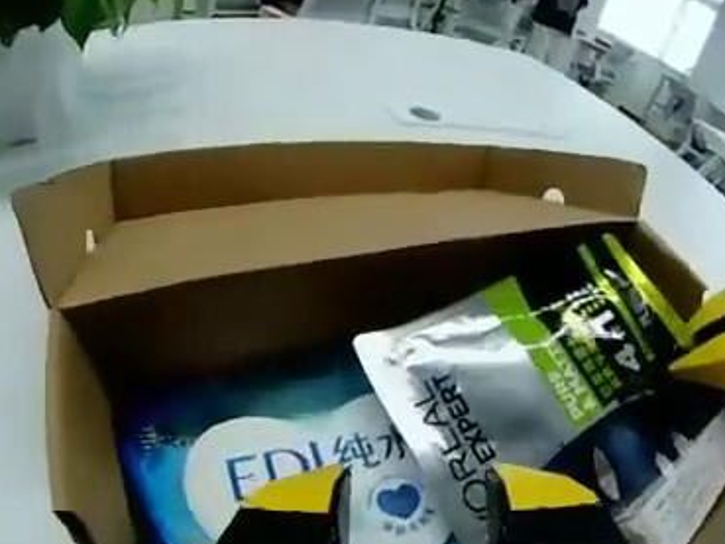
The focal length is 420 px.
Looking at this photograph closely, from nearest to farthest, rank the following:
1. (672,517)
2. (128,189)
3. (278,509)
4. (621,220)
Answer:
(278,509)
(672,517)
(621,220)
(128,189)

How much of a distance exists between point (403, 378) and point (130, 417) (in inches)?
4.34

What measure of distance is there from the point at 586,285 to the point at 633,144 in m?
0.68

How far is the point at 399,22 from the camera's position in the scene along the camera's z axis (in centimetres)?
233.0

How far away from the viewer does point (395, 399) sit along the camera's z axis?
154mm

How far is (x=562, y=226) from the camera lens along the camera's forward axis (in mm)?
183

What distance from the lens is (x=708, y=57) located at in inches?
121.25

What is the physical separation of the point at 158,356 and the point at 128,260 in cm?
4.3

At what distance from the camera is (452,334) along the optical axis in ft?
0.55

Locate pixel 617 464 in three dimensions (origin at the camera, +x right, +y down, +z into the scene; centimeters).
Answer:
(9.7, 7.5, 12.6)

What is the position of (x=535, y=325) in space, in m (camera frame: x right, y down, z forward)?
(0.074, 0.023, 0.168)

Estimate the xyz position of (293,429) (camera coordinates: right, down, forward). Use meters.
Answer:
(-0.028, 0.060, 0.152)

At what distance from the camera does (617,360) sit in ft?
0.52

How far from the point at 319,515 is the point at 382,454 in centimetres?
7.0

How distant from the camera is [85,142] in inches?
13.24

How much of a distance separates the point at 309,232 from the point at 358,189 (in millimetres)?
125

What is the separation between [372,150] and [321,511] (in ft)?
0.84

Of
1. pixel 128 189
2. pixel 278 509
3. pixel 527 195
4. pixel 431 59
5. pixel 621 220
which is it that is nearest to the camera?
pixel 278 509

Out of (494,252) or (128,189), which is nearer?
(494,252)

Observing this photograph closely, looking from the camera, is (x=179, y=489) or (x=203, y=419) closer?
(x=179, y=489)

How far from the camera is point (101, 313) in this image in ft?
0.36

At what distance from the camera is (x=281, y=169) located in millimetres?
270

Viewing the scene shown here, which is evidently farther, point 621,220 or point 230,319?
point 621,220
